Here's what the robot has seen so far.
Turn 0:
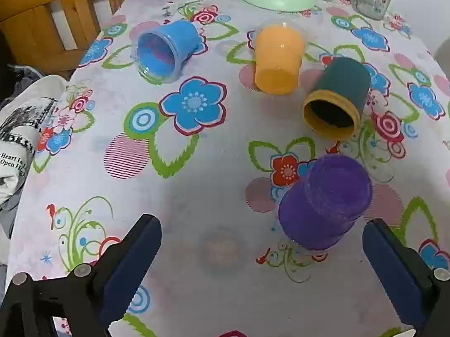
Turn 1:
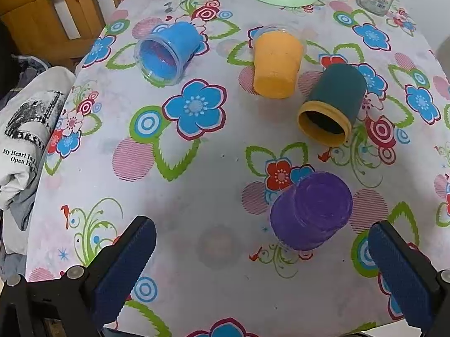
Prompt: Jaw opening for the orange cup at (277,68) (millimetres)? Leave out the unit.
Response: 62

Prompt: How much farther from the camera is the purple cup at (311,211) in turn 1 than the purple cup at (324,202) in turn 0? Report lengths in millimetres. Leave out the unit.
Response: 28

